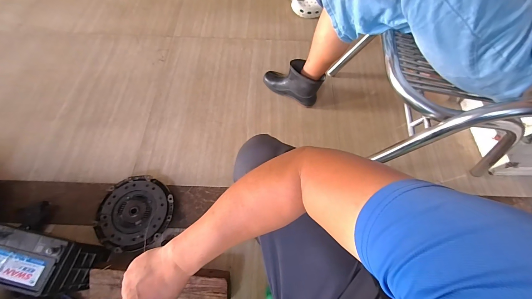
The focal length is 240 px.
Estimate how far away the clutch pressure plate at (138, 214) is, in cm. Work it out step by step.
Edges: (96, 214), (172, 214)
Real size ≈ 25.9 cm
Apparent size = 172 − 96 = 76 px
Distance = focal length × real size ÷ apparent size = 240 × 25.9 ÷ 76 = 81.8 cm
